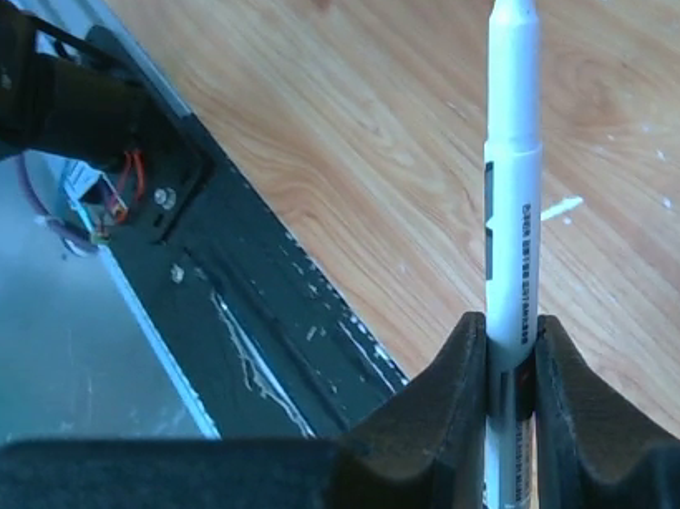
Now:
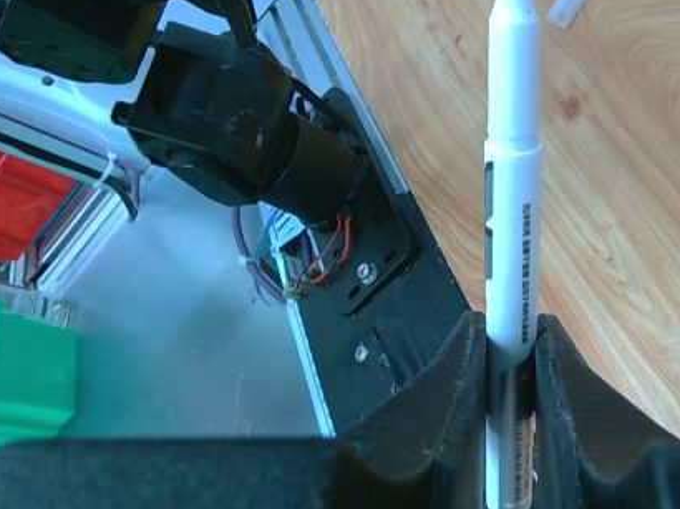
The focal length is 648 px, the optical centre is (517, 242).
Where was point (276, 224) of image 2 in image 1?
[70, 178]
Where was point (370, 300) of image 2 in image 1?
[176, 224]
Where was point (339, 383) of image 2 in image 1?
[164, 309]
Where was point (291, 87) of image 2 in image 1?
[30, 25]
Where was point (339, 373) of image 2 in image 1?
[162, 300]
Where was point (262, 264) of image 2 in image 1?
[67, 221]
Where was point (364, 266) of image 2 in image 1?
[160, 192]
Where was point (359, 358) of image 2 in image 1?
[177, 279]
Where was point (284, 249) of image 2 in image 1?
[84, 200]
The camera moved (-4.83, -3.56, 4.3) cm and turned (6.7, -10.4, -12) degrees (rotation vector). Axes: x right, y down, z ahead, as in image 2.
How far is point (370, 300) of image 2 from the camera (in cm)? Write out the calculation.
In image 1: (176, 224)
Lens distortion: small
Without the rotation = (176, 224) rotated by (-6.7, 10.4, 12) degrees = (317, 244)
Shift in y = 244 - 300 = -56 px
Pixels from centre = 244 - 242 = 2 px
Depth = (focal length · move down - pixels from centre · move ahead) / shift = (648 · (-3.56) - 2 · 4.3) / (-56) = (-2306.88 - 8.6) / (-56) = -2315.48 / (-56) = 41.3 cm
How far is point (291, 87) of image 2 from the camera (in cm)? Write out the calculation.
In image 1: (30, 25)
Lens distortion: too large to triangulate
Depth ≈ 38.9 cm
